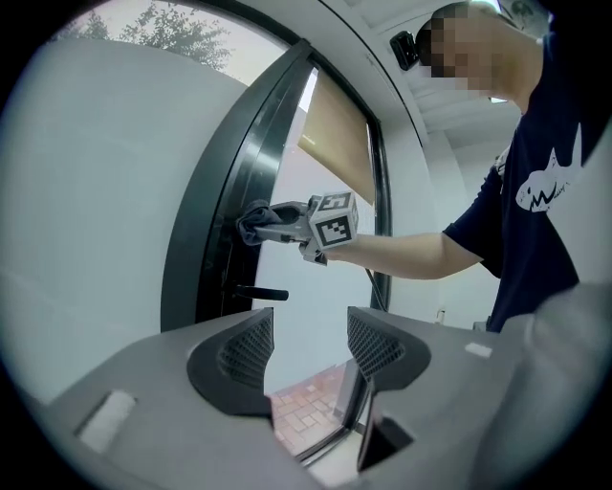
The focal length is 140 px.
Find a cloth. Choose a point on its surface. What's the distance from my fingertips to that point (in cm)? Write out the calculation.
Where the fingertips would meet: at (317, 309), depth ≈ 11.0 cm
Cloth: at (258, 213), depth ≈ 25.1 cm
Forward = object depth - fingertip depth = 25.1 - 11.0 = 14.1 cm
Right of the fingertips ≈ -9.7 cm
Down from the fingertips ≈ -10.7 cm
Straight-line distance = √(forward² + right² + down²) = √(14.1² + (-9.7)² + (-10.7)²) = 20.2 cm
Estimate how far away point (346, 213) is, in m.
0.200
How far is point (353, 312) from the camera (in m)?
0.087
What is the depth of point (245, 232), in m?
0.258
